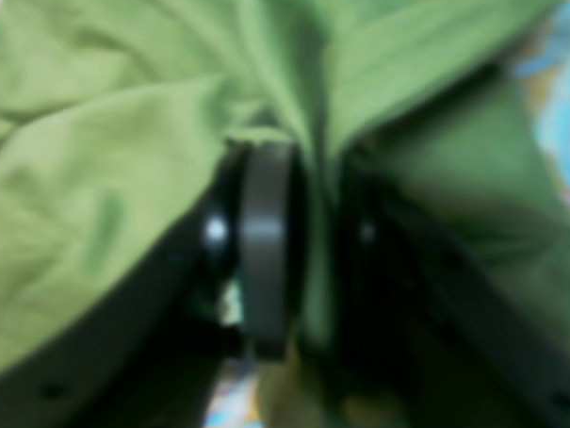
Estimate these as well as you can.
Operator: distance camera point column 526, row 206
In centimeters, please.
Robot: Around 15.3 centimeters.
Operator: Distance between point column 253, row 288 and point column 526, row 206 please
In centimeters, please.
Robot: They're about 10.1 centimeters apart.
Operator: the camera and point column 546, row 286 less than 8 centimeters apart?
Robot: No.
